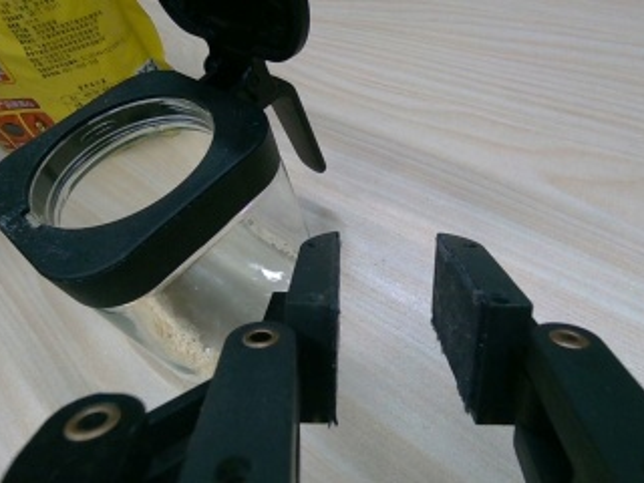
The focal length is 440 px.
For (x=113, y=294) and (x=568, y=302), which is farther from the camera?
(x=568, y=302)

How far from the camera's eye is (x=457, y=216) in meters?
0.196

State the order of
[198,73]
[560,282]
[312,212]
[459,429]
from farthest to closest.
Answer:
[198,73]
[312,212]
[560,282]
[459,429]

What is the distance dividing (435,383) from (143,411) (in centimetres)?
11.7

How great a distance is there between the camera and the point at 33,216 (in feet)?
0.408

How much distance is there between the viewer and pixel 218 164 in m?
0.121

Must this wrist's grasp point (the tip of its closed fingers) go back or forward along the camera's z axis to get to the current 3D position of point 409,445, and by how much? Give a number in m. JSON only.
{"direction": "forward", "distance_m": 0.032}

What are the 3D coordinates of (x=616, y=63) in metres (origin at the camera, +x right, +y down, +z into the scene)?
(0.169, -0.102, 0.238)

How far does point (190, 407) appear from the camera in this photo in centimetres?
6.9

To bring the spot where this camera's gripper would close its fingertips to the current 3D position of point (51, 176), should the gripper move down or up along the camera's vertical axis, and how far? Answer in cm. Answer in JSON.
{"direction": "up", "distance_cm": 2.7}

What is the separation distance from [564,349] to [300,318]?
0.042 m

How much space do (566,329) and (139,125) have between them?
147mm

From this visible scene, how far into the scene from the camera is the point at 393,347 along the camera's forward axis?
166mm

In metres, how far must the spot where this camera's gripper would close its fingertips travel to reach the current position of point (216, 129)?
0.065

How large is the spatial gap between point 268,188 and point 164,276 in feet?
0.130

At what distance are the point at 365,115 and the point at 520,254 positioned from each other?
12.3cm

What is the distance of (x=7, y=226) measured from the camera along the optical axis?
4.85 inches

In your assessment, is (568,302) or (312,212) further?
(312,212)

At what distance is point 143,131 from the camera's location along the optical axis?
0.160m

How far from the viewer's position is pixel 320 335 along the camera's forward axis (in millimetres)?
77

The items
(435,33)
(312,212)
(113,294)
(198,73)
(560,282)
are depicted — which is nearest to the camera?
(113,294)

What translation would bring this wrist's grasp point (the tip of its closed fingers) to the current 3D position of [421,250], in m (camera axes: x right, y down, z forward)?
(0.028, -0.003, 0.078)

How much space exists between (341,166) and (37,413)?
6.79 inches

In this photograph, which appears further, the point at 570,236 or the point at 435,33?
the point at 435,33

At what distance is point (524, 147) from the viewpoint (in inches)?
8.40

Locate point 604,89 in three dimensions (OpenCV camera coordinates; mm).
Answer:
(154, -83, 227)

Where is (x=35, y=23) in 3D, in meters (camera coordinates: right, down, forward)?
(-0.156, -0.119, 0.247)
